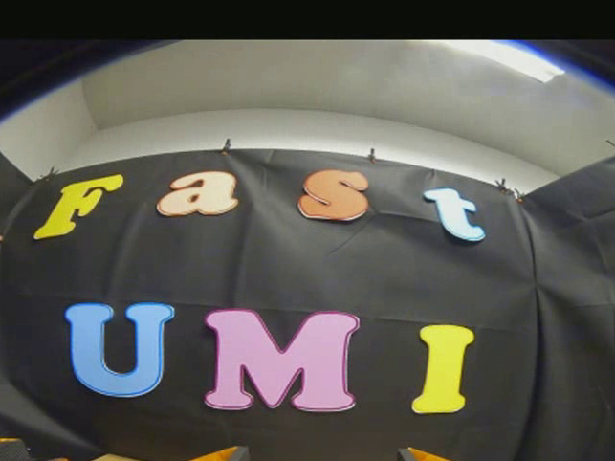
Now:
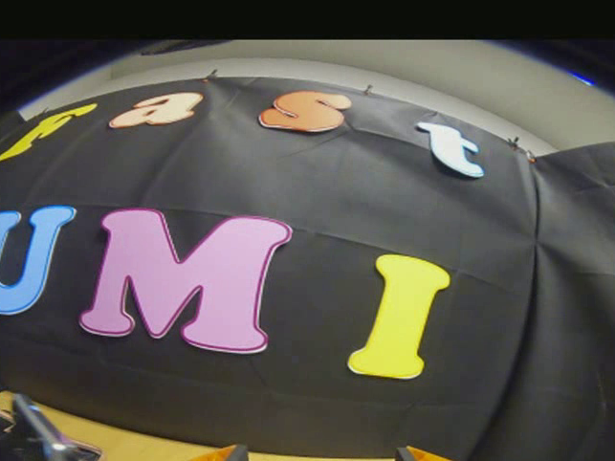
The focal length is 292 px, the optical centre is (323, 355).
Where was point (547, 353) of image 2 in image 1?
[556, 370]
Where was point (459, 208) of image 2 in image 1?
[472, 275]
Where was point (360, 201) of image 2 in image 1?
[402, 289]
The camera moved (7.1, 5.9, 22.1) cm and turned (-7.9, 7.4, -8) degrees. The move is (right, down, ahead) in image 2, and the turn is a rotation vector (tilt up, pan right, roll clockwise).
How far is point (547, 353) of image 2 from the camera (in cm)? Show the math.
In image 1: (556, 370)
Lens distortion: too large to triangulate
Estimated depth ≈ 57.6 cm
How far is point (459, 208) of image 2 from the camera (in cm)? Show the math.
In image 1: (472, 275)
Lens distortion: too large to triangulate
Estimated depth ≈ 47.8 cm
